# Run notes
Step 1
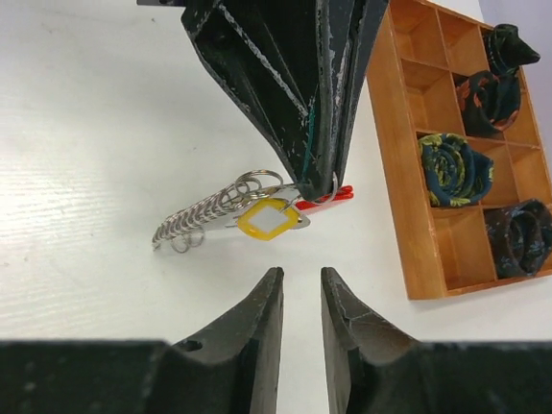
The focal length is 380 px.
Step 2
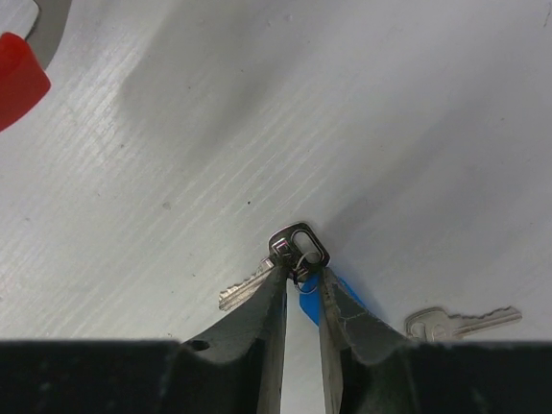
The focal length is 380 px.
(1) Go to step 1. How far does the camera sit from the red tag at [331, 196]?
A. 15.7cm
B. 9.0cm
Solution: A
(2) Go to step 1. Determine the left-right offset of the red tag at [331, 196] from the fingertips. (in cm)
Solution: 1.2cm to the right.
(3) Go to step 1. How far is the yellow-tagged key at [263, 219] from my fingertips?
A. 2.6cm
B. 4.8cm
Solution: B
